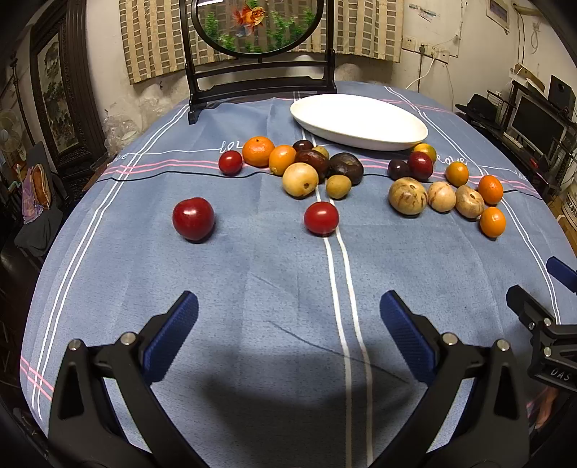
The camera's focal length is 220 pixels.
<question>Which way, closer to the camera or farther from it, must the oval white ceramic plate near [361, 120] be carried to arrive at the lone dark red round fruit near [193, 217]?</question>
<answer>closer</answer>
<question>Relative to the photo, should the lone dark red round fruit near [193, 217] be pushed down or up so it arrives at the oval white ceramic plate near [361, 120]?</question>
<answer>up</answer>
<question>The smaller glossy red fruit near [321, 217] stays where it is. Does the lone dark red round fruit near [193, 217] need to be moved left or right to reach it?</question>
<answer>right</answer>
<question>Is the width of the smaller glossy red fruit near [321, 217] under 2 cm? True or false?</question>
<answer>false</answer>
<question>For the oval white ceramic plate near [361, 120], the stationary target, which direction must the lone dark red round fruit near [193, 217] be moved horizontally in the image?</question>
<answer>right</answer>
<question>If someone dragged the oval white ceramic plate near [361, 120] to the smaller glossy red fruit near [321, 217], would that drag bring the object closer to the camera or farther from it?</question>
<answer>closer</answer>
<question>Which vertical direction in the frame gets the oval white ceramic plate near [361, 120] over to the smaller glossy red fruit near [321, 217]?</question>
<answer>down</answer>
